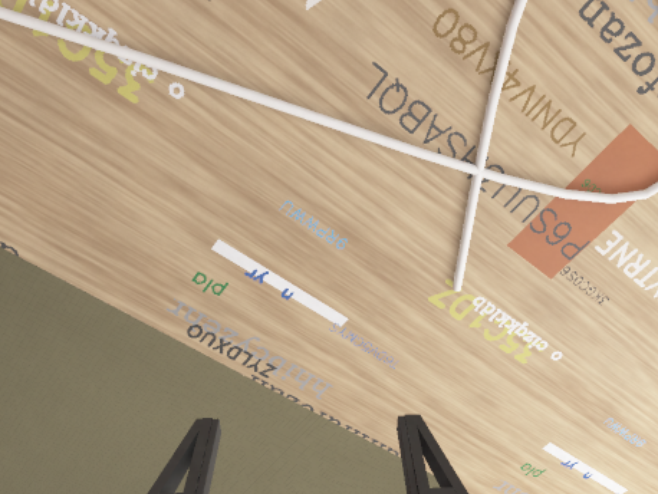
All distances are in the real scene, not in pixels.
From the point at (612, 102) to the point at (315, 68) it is 19 centimetres.
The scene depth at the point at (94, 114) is 33 centimetres.
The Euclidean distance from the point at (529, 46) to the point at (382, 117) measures 10 centimetres.
